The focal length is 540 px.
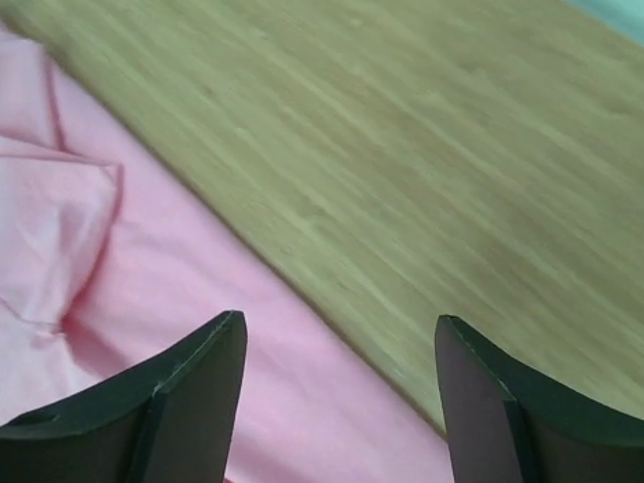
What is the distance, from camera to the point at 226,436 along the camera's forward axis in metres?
0.13

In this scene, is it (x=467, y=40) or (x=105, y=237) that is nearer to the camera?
(x=467, y=40)

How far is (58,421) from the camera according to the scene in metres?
0.07

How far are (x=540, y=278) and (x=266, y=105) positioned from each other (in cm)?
17.9

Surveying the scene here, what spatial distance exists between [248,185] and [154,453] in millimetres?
243

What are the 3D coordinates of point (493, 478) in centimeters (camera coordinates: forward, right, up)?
(8.9, 2.9, -4.0)

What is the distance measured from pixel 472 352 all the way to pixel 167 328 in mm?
239

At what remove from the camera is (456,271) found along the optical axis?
0.26 metres

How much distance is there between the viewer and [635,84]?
24.5cm

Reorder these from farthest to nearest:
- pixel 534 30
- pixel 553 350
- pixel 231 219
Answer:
pixel 231 219 → pixel 534 30 → pixel 553 350

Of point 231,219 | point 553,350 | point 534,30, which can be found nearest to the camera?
point 553,350

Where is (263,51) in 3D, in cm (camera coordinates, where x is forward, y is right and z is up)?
(32.2, -3.4, 11.1)

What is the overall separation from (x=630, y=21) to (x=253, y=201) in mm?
212

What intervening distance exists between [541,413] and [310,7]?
289mm

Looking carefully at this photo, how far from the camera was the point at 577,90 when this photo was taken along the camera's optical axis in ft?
0.83

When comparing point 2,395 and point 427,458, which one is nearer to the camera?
point 427,458

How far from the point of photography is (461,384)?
0.11m

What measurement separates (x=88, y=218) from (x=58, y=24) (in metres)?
0.15

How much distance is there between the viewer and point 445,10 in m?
0.28

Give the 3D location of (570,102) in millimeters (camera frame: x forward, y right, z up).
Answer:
(255, 120, 67)

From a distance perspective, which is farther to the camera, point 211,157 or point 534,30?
point 211,157

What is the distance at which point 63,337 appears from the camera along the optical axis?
31.3cm

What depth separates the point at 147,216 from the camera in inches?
13.00
